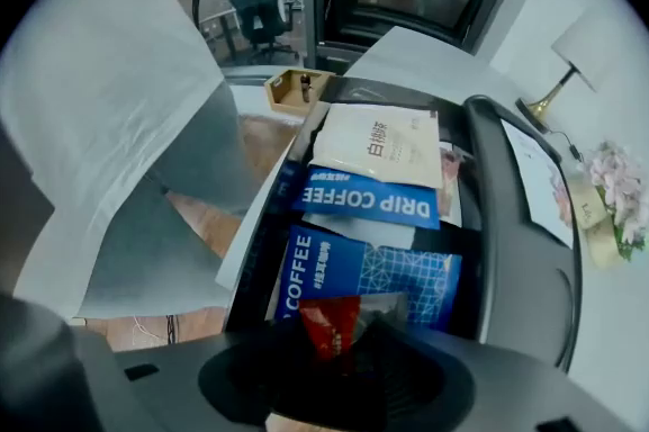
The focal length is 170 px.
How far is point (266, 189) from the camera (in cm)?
15.0
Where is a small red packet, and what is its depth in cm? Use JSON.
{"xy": [331, 323], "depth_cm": 8.4}
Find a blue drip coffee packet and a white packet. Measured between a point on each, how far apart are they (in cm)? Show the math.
Blue drip coffee packet: at (370, 199), depth ~ 11.1 cm
White packet: at (376, 145), depth ~ 11.7 cm
Offset across the image ~ 4.5 cm
Depth offset = 11.7 - 11.1 = 0.6 cm
Straight-line distance = sqrt(offset across the image**2 + depth offset**2) = sqrt(4.5**2 + 0.6**2) = 4.5 cm
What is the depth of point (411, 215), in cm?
10.2
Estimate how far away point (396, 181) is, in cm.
10.8
